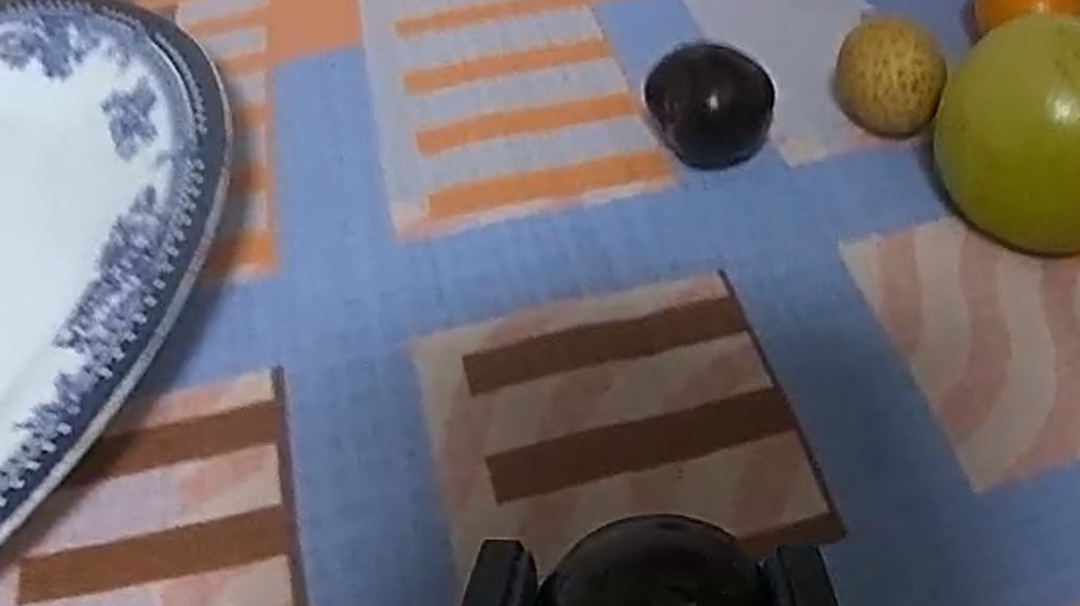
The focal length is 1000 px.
Give your best guess for how wide the small dark purple plum at x=707, y=98 is.
(1) 4.4 cm
(2) 0.9 cm
(3) 2.6 cm
(4) 1.6 cm
(3) 2.6 cm
What's the depth of the small dark purple plum at x=707, y=98 in this frame?
(1) 86.6 cm
(2) 9.7 cm
(3) 41.8 cm
(4) 20.2 cm
(4) 20.2 cm
